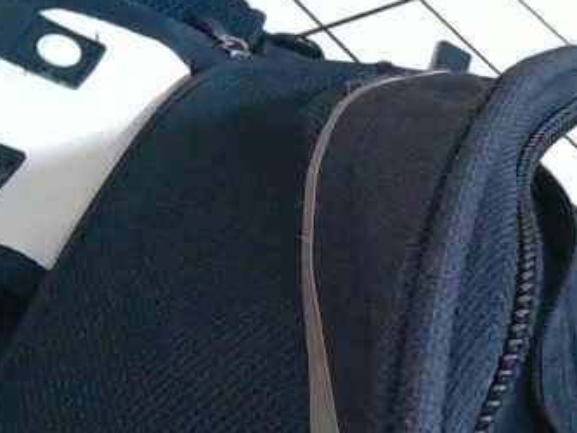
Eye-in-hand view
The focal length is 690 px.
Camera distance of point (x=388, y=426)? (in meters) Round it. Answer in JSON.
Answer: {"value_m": 0.06}
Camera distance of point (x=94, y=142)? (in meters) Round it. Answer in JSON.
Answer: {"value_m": 0.23}
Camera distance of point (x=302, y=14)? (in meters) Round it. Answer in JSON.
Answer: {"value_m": 0.44}
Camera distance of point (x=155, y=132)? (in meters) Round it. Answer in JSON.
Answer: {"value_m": 0.23}
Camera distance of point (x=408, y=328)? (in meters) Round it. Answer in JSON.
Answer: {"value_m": 0.07}
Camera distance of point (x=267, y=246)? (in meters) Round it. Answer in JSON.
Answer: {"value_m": 0.18}
